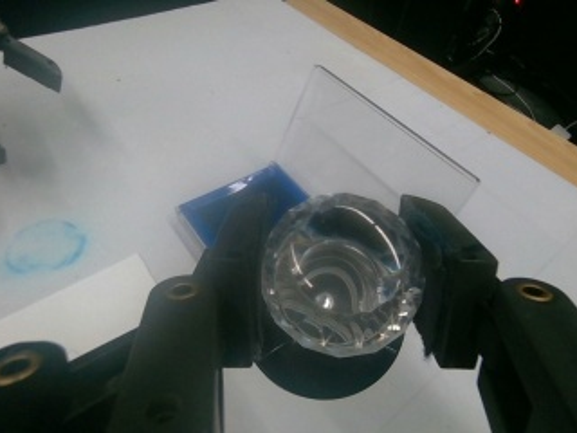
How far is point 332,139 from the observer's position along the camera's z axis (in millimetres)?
274

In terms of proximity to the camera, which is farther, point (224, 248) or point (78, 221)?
point (78, 221)

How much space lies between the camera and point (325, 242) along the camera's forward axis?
8.9 cm

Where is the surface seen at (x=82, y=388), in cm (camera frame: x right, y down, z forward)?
(-3.3, 2.7, 6.3)

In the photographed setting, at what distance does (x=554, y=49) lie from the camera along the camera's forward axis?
1.617 meters

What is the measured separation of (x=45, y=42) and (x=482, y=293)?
51.7 centimetres

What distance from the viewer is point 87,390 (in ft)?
0.207

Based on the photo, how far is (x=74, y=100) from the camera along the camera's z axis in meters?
0.376

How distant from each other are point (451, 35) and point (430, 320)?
1.669 meters

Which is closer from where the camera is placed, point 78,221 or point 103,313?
point 103,313

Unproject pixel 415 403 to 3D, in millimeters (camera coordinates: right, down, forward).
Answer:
(71, 105, 216)

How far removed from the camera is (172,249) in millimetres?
273

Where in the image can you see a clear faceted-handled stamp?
[339,275]

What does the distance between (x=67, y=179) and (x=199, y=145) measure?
0.106 metres

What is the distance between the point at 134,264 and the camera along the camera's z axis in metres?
0.263

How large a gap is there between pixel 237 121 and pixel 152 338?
33.0cm

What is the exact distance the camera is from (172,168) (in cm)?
32.5

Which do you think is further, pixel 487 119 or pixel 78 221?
pixel 487 119
